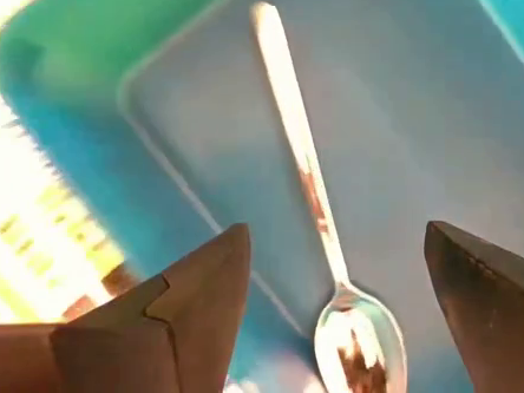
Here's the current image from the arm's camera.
Left of the end effector or right of it, where's the blue bin at x=502, y=122? Answer: right
What's the distance from the claw tips to the metal spoon at x=312, y=192 (centimeters)? Number only. Answer: 8.0
20 cm forward along the gripper axis — would that still leave it short of the blue bin at x=502, y=122? True or false? Answer: False
